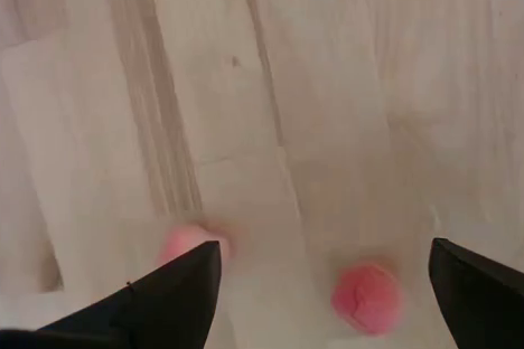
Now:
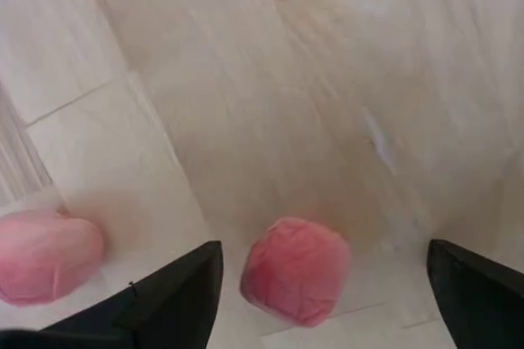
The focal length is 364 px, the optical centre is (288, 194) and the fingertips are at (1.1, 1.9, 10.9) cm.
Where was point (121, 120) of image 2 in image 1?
[264, 175]
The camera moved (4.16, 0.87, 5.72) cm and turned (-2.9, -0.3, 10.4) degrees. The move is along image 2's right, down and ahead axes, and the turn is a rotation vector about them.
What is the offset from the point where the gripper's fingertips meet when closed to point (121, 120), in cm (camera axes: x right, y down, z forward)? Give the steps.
In image 1: (264, 175)
Lens distortion: small
With the camera's turn undone = (264, 175) rotated by (2.9, 0.3, -10.4) degrees = (261, 161)
Shift in x = 261 − 121 = 140 px
Pixels from centre = 261 − 288 = -27 px
Depth = (focal length × move right − pixels from centre × move ahead) ÷ shift = (364 × 4.16 − (-27) × 5.72) ÷ 140 = (1514.24 − (-154.44)) ÷ 140 = 1668.68 ÷ 140 = 11.9 cm
Right of the camera = (x − centre x) × depth ÷ focal length = (121 − 288) × 11.9 ÷ 364 = -5.5 cm
Down from the camera = (y − centre y) × depth ÷ focal length = (120 − 194) × 11.9 ÷ 364 = -2.4 cm
Offset = (right, down, depth) − fingertips = (-5.5, -2.4, 11.9) − (1.1, 1.9, 10.9) = (-6.6, -4.3, 1.0) cm
Between the fingers? no
